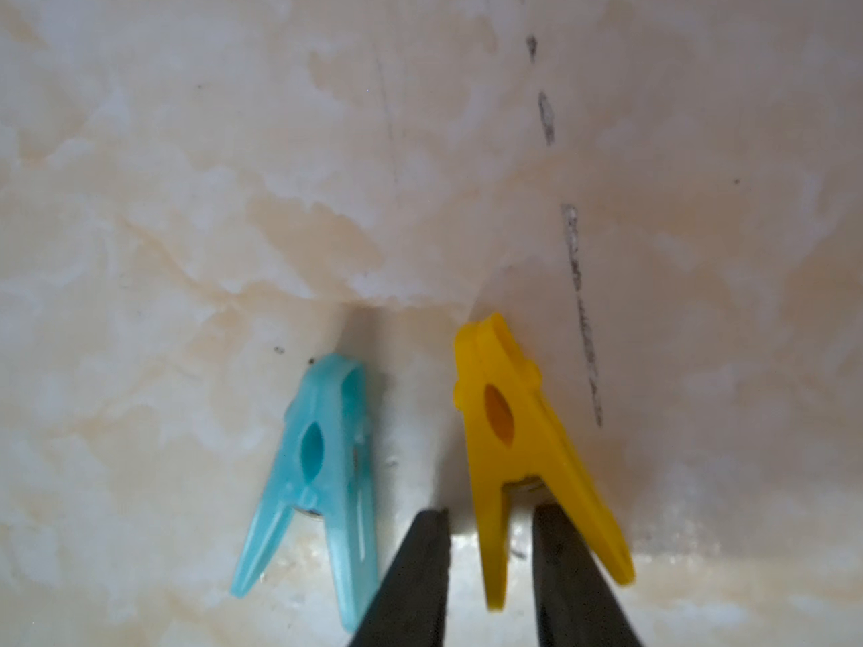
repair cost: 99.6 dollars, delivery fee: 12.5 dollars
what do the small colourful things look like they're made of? plastic, by the look of it
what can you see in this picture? a teal clothespin, a yellow clothespin, dark gripper tips and a beige marbled surface
how far from the teal clothespin at (325,468) are the gripper tips right now
(Unit: millimeters) 37
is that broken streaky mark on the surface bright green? no, the streaky mark is dark grey, not green.
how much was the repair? the repair cost 99.6 dollars.
